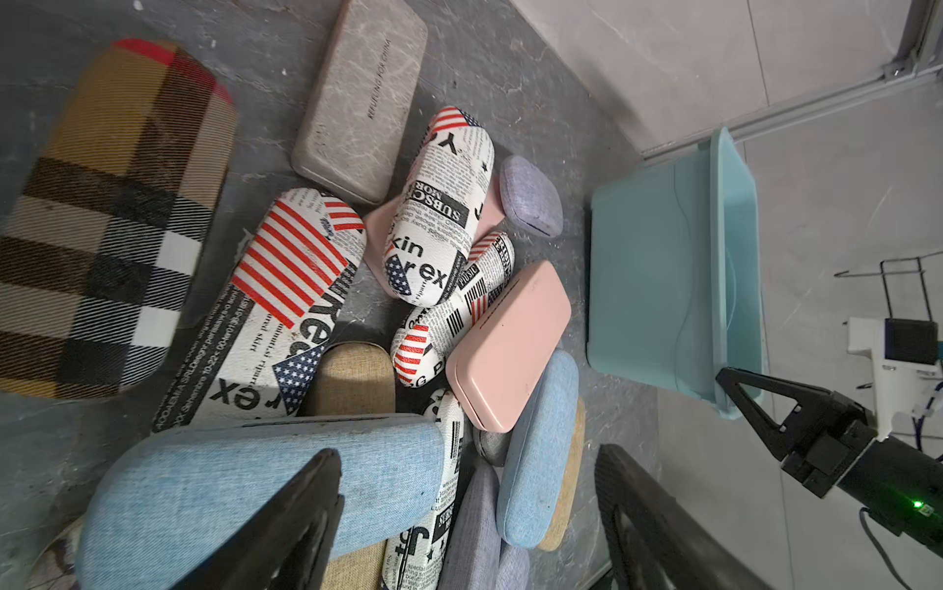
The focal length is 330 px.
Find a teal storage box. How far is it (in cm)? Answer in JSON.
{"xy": [676, 300], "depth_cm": 39.0}
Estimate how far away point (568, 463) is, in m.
0.369
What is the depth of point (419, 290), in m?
0.219
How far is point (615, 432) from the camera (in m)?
0.540
